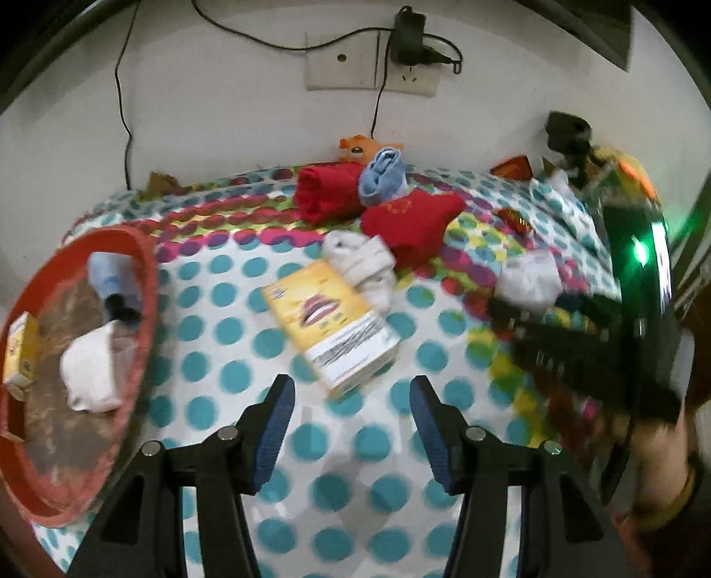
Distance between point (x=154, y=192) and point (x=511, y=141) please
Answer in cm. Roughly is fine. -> 57
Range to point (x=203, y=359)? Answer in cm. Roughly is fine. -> 18
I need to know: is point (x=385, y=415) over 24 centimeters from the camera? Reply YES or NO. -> NO
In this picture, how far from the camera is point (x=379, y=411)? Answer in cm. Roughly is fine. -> 16
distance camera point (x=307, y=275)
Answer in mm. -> 186
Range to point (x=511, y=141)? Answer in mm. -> 327
